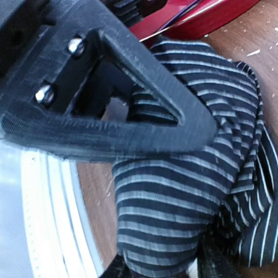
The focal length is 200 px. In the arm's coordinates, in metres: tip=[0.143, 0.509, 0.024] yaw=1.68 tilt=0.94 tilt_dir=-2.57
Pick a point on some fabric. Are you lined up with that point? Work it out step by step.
Fabric: pixel (174, 191)
Spot straight below the gripper: (180, 240)
Offset right in the image ≈ 0.024 m, after correcting for the viewing angle (in raw pixels, the point is left of the landing spot)
Offset up in the image ≈ 0.024 m
Image right, in the arm's axes = (cos(yaw), sin(yaw)) = (cos(1.68), sin(1.68)) = (-0.109, 0.994)
Image up, in the arm's axes = (-sin(yaw), cos(yaw)) = (-0.994, -0.109)
Move = offset right · image right + offset up · image up = 0.024 · (-0.109, 0.994) + 0.024 · (-0.994, -0.109) = (-0.026, 0.021) m
Target = tip + move = (0.143, 0.509) + (-0.026, 0.021) = (0.117, 0.530) m
Length of the move = √((-0.026)² + 0.021²) = 0.033 m
Lined up (within 0.02 m)? 0.033 ≥ 0.02, so no
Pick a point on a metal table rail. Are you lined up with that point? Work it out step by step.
Metal table rail: pixel (29, 208)
Spot straight below the gripper: (180, 240)
Offset right in the image ≈ -0.219 m
Offset up in the image ≈ 0.011 m
Image right, in the arm's axes = (cos(yaw), sin(yaw)) = (cos(1.68), sin(1.68)) = (-0.109, 0.994)
Image up, in the arm's axes = (-sin(yaw), cos(yaw)) = (-0.994, -0.109)
Move = offset right · image right + offset up · image up = -0.219 · (-0.109, 0.994) + 0.011 · (-0.994, -0.109) = (0.013, -0.219) m
Target = tip + move = (0.143, 0.509) + (0.013, -0.219) = (0.156, 0.290) m
Length of the move = √(0.013² + (-0.219)²) = 0.219 m
Lined up (within 0.02 m)? 0.219 ≥ 0.02, so no
